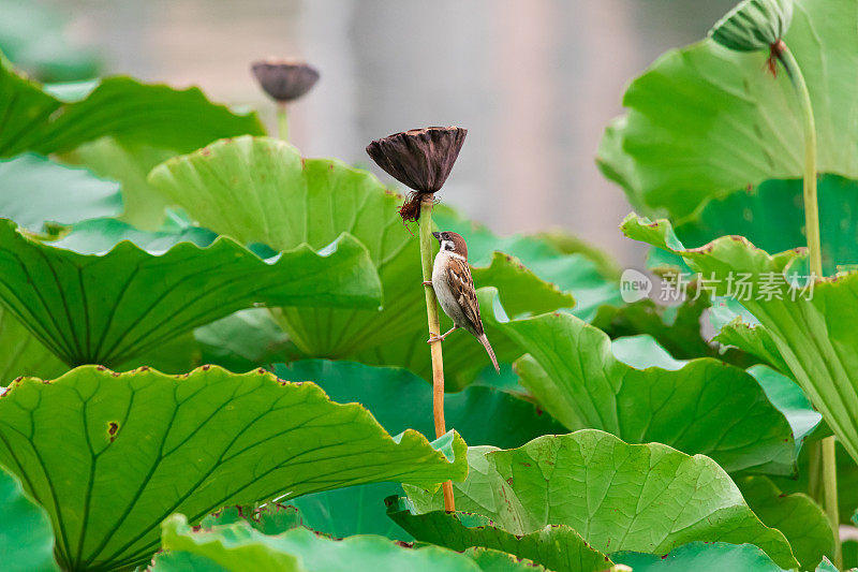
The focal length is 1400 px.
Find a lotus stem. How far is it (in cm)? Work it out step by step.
Pixel: (815, 263)
Edge pixels: (781, 40), (841, 563)
Size in the image = √((841 − 781)² + (563 − 40)²) = 526 px
True size ≈ 51.5 cm
Distance = focal length × true size / size in the image = 1400 × 51.5 / 526 = 137.1 cm
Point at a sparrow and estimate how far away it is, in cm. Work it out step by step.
Pixel: (457, 290)
Edge pixels: (441, 232), (499, 372)
Size in the image = √((499 − 441)² + (372 − 232)²) = 152 px
True size ≈ 12.0 cm
Distance = focal length × true size / size in the image = 1400 × 12.0 / 152 = 110.5 cm
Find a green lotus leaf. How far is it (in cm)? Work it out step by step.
Pixel: (316, 218)
Edge pixels: (178, 157), (516, 356)
Size in the image = √((516 − 178)² + (356 − 157)²) = 392 px
True size ≈ 41.9 cm
Distance = focal length × true size / size in the image = 1400 × 41.9 / 392 = 149.6 cm
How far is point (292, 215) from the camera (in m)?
1.50
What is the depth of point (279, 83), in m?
1.68
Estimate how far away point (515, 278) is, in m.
1.47
